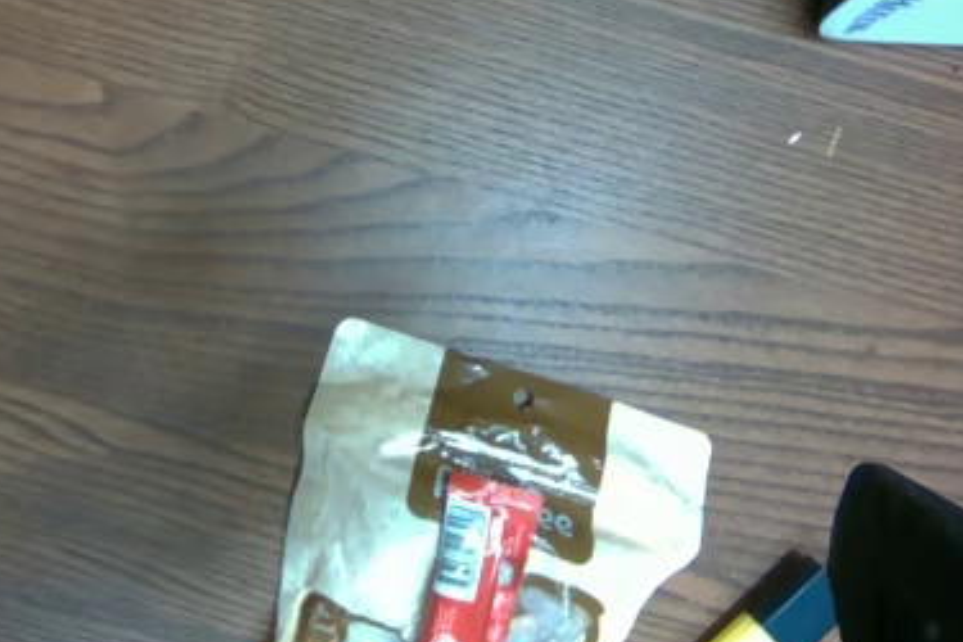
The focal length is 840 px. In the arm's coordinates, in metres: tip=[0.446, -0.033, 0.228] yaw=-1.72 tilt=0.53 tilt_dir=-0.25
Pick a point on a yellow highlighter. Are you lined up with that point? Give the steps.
Yellow highlighter: at (766, 640)
Going straight down, the gripper lands at: (337, 348)
Error right in the image ≈ 0.163 m
Error up in the image ≈ -0.108 m
Image right, in the arm's axes = (cos(yaw), sin(yaw)) = (cos(-1.72), sin(-1.72)) = (-0.149, -0.989)
Image up, in the arm's axes = (-sin(yaw), cos(yaw)) = (0.989, -0.149)
Move = error right · image right + error up · image up = 0.163 · (-0.149, -0.989) + (-0.108) · (0.989, -0.149) = (-0.131, -0.145) m
Target = tip + move = (0.446, -0.033) + (-0.131, -0.145) = (0.315, -0.178) m
Distance to move = √((-0.131)² + (-0.145)²) = 0.195 m
Lined up (within 0.02 m)? 0.195 ≥ 0.02, so no
